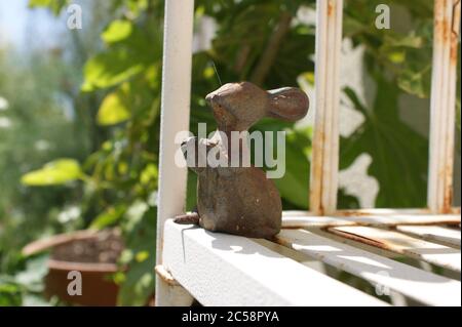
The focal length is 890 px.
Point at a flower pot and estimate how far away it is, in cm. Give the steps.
Pixel: (81, 261)
Edge pixels: (27, 246), (117, 286)
Span in the image = √((117 - 27)² + (286 - 246)²) = 98 px
Physical span ≈ 25.0 cm
Distance from the camera = focal length × physical span / span in the image = 890 × 25.0 / 98 = 227.0 cm
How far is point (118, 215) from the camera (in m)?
1.982
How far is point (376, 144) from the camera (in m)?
1.605
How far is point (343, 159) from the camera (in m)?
1.580
